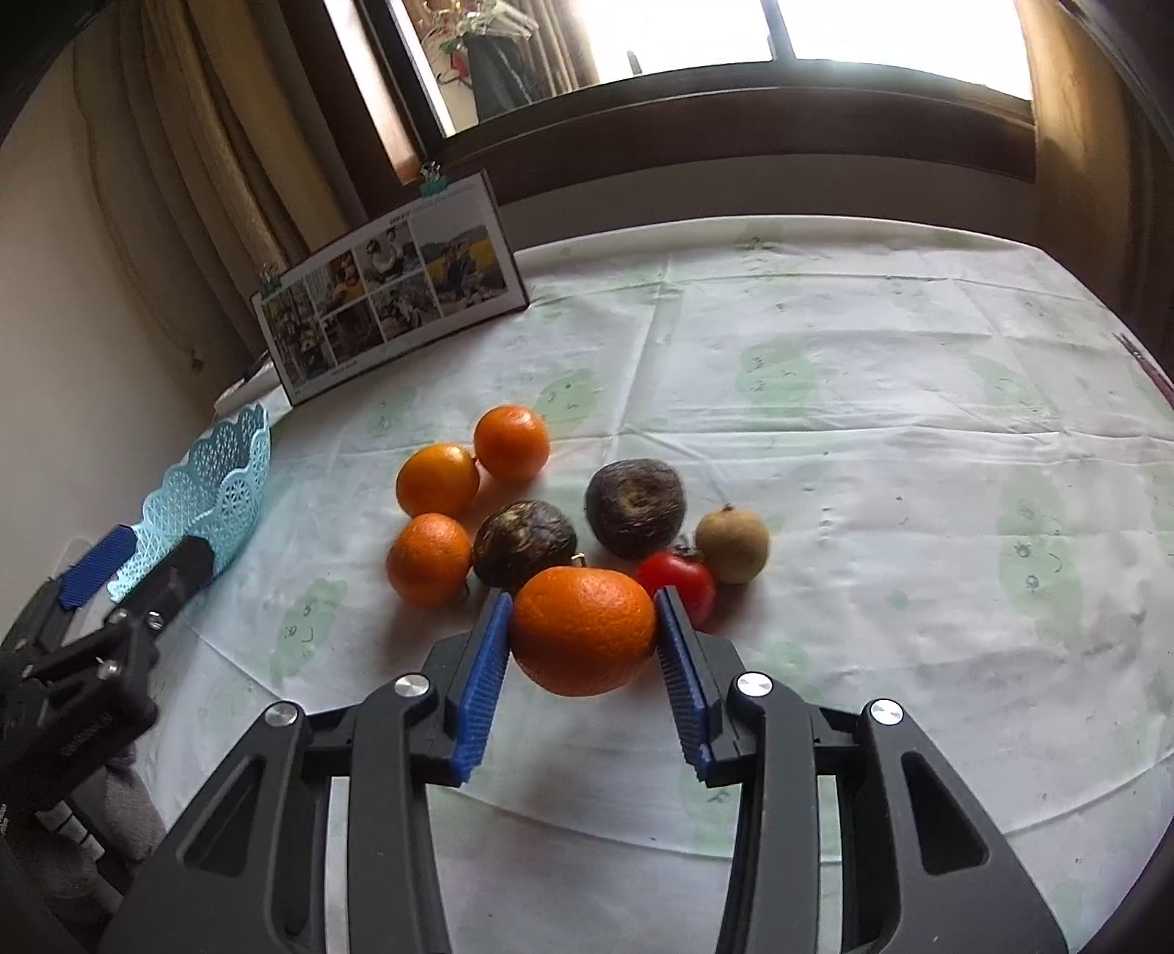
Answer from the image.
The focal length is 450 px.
Does the small brown fruit near (731,538) or the larger orange near (580,627) sit farther from the camera?

small brown fruit

The red tomato near (666,568) from the larger orange near (580,627), distance? Report lengths in cm. Leave out the unit.

4.7

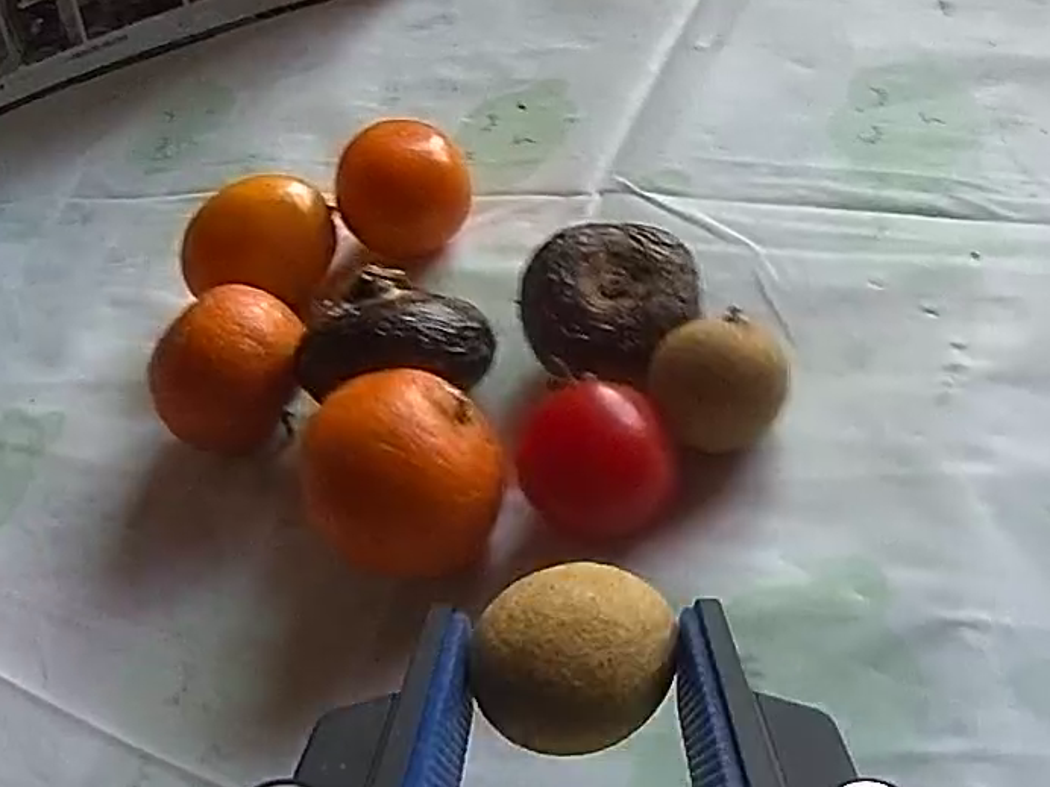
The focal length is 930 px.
Does the larger orange near (401,455) or the small brown fruit near (578,640) sit farther from the camera?

larger orange

The larger orange near (401,455) from the small brown fruit near (578,640), distance? Report lengths in cm. Leave out the unit.

5.9

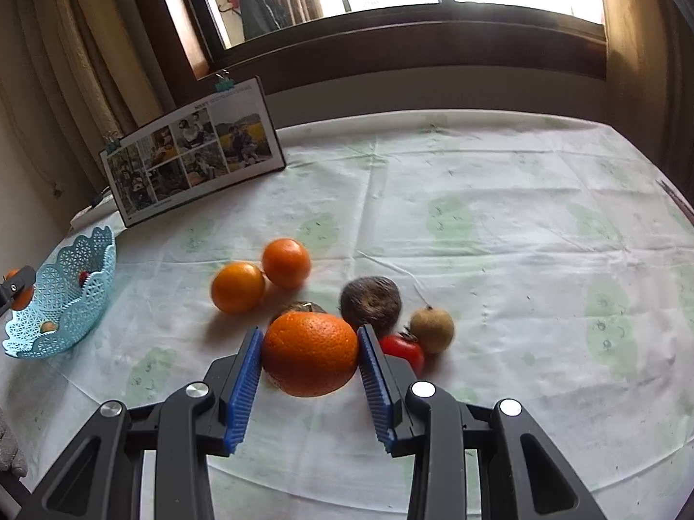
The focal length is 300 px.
Does the small brown fruit near (429,325) or the larger orange near (308,351) sit farther from the camera?

small brown fruit

The small brown fruit near (429,325) from the larger orange near (308,351), distance? Report lengths in cm. Leave out the unit.

8.0

